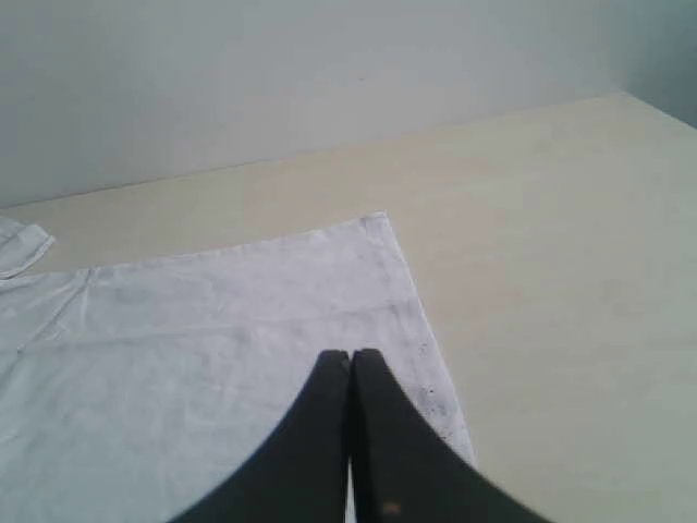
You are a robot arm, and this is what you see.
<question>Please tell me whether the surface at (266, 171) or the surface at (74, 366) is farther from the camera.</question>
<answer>The surface at (266, 171)</answer>
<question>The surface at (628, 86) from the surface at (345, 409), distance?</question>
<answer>28.6 inches</answer>
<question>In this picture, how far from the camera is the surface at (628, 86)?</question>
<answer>26.9 inches</answer>
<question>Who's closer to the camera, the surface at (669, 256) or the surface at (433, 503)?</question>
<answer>The surface at (433, 503)</answer>
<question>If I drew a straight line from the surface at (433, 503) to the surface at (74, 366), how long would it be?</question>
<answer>16.0 inches</answer>
